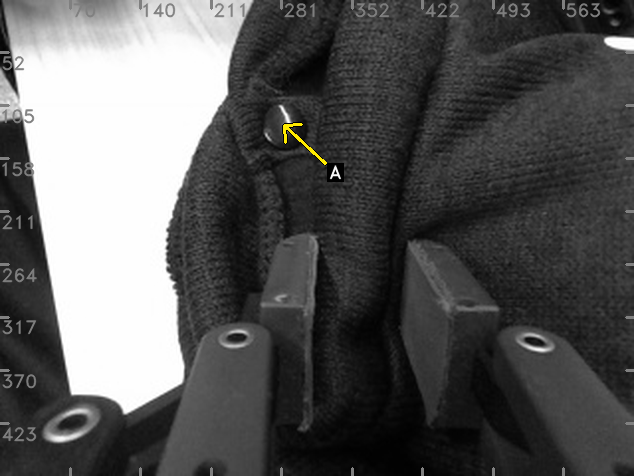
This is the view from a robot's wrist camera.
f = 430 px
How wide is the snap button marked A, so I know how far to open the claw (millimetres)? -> 11mm wide.
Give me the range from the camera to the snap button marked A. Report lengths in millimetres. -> 110mm, roughly.
